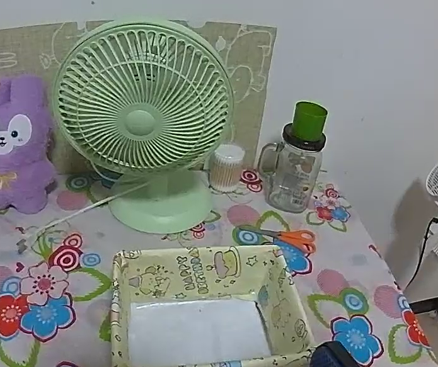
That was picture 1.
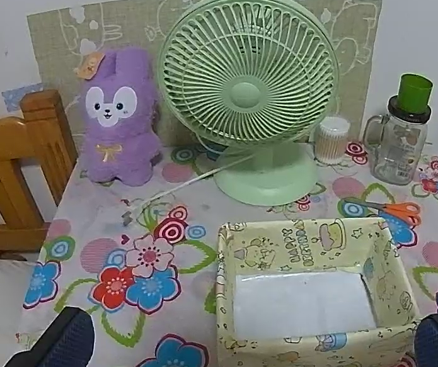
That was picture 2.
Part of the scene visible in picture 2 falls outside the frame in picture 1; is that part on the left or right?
left
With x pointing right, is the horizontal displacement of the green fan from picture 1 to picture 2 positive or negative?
positive
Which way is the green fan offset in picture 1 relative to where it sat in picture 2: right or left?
left
